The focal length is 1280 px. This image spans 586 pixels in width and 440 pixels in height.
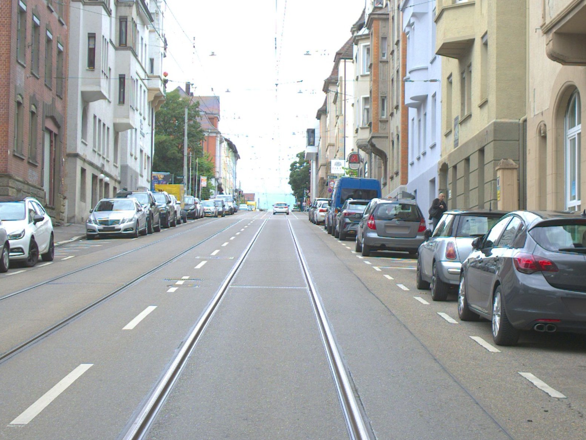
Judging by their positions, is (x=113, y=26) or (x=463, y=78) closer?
(x=463, y=78)

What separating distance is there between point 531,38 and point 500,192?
165 inches

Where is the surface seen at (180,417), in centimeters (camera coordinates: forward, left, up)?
(906, 80, -139)

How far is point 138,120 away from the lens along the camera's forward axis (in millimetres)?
71133

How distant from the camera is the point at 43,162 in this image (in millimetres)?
47230

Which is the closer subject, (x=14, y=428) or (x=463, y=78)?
(x=14, y=428)

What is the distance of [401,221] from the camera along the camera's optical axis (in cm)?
3410

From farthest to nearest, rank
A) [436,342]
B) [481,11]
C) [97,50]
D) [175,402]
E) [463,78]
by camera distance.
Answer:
[97,50]
[463,78]
[481,11]
[436,342]
[175,402]

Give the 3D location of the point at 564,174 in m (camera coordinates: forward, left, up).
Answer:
(27.00, -5.74, 0.95)

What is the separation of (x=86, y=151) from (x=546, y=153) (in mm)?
33323

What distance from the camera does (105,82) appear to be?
5938 cm

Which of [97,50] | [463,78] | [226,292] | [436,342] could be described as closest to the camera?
[436,342]

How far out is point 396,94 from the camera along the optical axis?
222ft

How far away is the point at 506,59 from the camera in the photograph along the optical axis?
34.3 metres

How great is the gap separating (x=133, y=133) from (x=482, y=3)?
42686 mm

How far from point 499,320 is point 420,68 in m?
39.9

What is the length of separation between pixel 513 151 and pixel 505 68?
2270 mm

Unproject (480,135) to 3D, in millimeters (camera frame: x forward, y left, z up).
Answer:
(38759, -5694, 2536)

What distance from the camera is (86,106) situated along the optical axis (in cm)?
5851

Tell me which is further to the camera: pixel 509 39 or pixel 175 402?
pixel 509 39

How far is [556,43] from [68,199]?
2991 cm

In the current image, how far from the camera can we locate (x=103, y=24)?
195ft

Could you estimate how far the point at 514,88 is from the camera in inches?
1346
